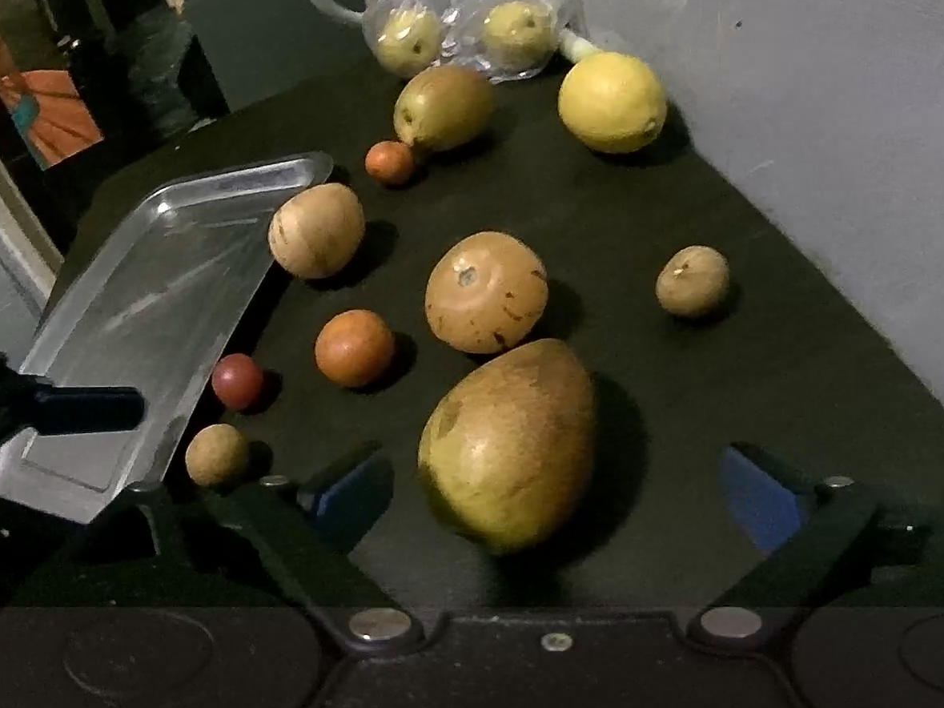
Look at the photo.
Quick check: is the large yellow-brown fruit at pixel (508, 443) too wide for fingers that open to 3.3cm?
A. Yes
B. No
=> A. Yes
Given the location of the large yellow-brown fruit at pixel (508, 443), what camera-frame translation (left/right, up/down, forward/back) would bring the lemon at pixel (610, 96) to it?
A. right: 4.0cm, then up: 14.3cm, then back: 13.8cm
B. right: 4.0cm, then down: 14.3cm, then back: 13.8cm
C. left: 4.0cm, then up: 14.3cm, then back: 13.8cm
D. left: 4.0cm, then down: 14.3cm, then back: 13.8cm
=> D. left: 4.0cm, then down: 14.3cm, then back: 13.8cm
